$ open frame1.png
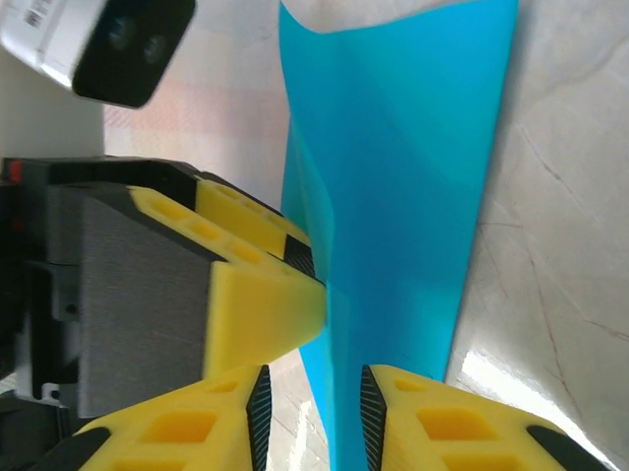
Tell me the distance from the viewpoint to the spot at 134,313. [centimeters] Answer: around 9.7 cm
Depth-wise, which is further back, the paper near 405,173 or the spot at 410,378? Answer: the paper near 405,173
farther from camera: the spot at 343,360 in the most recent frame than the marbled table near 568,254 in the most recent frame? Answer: yes
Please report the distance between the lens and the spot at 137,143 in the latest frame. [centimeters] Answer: around 37.1 cm
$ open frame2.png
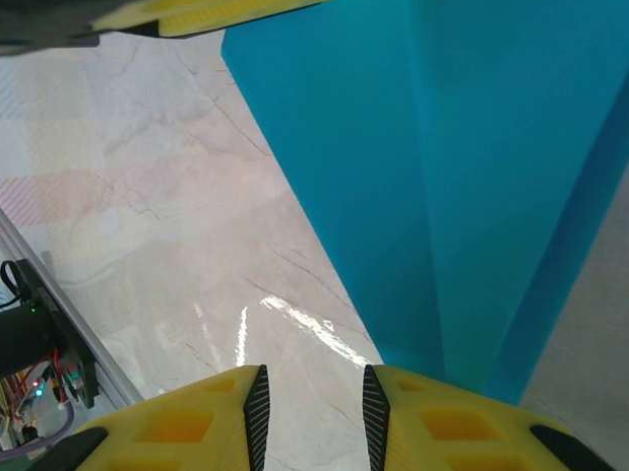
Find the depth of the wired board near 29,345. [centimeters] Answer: around 37.5 cm
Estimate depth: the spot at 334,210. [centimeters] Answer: around 11.1 cm
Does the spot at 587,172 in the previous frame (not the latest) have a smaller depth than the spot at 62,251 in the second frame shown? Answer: yes
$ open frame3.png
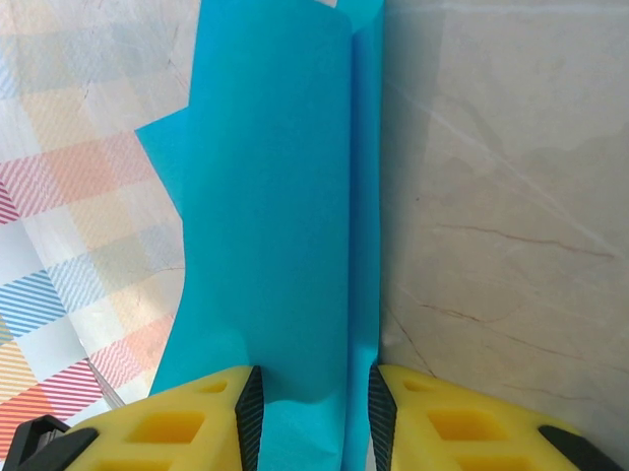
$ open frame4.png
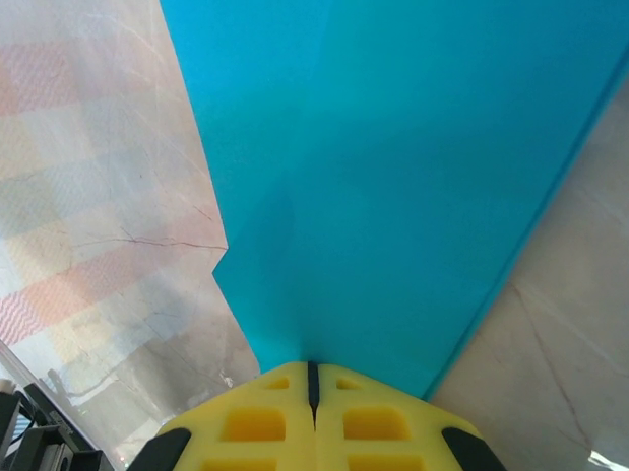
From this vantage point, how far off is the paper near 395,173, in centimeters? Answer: around 5.8 cm
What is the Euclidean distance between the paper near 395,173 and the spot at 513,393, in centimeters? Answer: around 4.0 cm
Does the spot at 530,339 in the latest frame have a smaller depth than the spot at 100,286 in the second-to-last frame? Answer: yes
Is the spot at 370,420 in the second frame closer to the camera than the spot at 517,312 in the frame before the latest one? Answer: no
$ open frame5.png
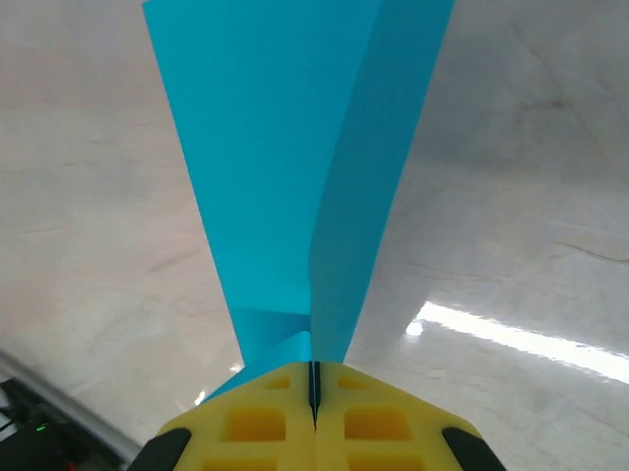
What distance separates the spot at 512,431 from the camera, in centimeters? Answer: around 15.9 cm
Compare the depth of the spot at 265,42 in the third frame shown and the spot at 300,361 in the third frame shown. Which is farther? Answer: the spot at 300,361 in the third frame shown
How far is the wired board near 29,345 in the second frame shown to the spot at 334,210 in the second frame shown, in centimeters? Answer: around 40.0 cm
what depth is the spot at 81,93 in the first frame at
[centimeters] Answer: around 11.1 cm
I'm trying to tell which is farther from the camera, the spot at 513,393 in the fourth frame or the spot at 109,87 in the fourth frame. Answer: the spot at 109,87 in the fourth frame
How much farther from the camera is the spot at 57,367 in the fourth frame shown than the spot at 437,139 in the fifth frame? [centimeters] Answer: 17.8 cm
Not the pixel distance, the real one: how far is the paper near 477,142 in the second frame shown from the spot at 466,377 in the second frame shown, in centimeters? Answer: around 5.5 cm
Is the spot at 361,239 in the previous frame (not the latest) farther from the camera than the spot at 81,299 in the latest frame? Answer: no
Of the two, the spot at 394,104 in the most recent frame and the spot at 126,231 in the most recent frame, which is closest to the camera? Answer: the spot at 394,104 in the most recent frame
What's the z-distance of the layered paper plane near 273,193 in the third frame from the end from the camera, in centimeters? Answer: around 7.4 cm
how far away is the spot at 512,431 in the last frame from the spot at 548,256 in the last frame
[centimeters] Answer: around 7.5 cm
